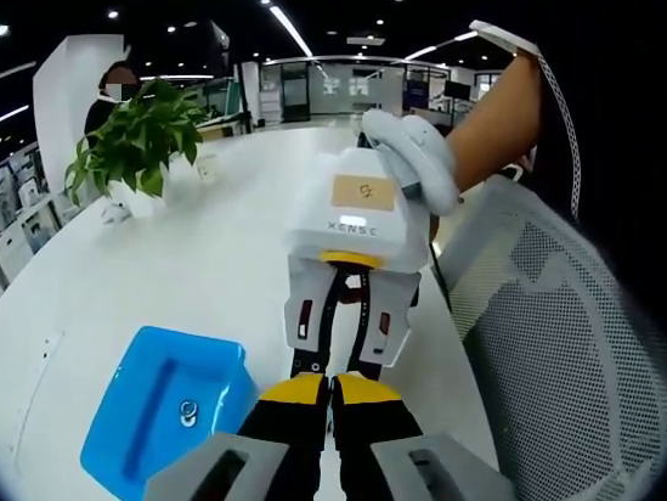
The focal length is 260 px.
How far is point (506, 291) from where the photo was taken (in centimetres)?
26.1

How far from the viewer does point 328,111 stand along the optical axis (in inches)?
221.00

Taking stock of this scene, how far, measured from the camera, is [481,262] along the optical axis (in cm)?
29.4

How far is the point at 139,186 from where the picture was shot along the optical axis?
431 millimetres

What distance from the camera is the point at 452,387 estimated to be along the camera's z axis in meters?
0.198

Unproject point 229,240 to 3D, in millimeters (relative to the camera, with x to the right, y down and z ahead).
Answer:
(-181, -19, 420)

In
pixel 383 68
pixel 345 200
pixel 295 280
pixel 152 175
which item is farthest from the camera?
pixel 383 68

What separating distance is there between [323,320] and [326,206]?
87 mm

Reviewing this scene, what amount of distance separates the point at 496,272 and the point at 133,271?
562mm

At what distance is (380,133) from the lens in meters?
0.113

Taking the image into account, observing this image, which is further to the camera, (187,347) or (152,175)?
(152,175)

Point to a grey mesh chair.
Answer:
(566, 354)

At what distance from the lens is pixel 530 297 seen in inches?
8.53

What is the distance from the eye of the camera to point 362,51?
15.321 feet

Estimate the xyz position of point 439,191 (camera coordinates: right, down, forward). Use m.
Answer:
(0.048, -0.027, 0.107)

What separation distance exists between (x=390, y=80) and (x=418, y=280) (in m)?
6.460

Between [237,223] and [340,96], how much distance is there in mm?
6126

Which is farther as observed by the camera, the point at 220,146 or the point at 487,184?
the point at 220,146
